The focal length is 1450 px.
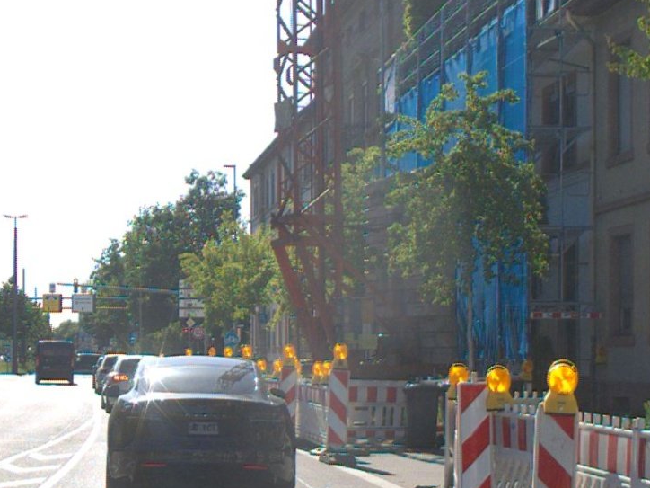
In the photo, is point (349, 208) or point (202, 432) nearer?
point (202, 432)

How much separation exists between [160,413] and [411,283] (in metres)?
18.1

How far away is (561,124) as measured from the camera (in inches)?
1358

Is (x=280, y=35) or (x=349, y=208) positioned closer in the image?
(x=280, y=35)

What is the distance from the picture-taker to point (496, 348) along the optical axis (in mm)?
33577

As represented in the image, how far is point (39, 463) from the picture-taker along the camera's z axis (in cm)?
1958

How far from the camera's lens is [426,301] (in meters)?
28.5

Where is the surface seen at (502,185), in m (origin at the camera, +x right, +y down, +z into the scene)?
(3.18, -0.99, 26.89)

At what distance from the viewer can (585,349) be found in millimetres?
32771

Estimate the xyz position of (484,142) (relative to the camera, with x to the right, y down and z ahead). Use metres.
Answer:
(3.04, -1.84, 28.69)

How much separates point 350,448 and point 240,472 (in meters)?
8.89

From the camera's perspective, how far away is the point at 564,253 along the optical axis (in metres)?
34.4

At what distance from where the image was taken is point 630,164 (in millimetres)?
30418

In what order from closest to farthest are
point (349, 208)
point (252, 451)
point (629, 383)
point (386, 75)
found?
point (252, 451) < point (629, 383) < point (349, 208) < point (386, 75)

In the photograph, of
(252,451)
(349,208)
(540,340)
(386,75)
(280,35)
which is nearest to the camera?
(252,451)

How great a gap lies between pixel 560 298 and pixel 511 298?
242cm

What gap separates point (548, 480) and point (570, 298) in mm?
23958

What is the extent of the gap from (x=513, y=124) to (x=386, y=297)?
4577mm

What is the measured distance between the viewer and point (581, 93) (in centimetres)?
3322

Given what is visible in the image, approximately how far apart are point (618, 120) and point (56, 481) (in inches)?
718

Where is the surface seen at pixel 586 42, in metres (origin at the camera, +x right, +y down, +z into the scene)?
(5.61, -4.13, 32.66)

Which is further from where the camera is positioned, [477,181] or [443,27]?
[443,27]

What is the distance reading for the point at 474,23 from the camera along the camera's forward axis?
35.8 meters
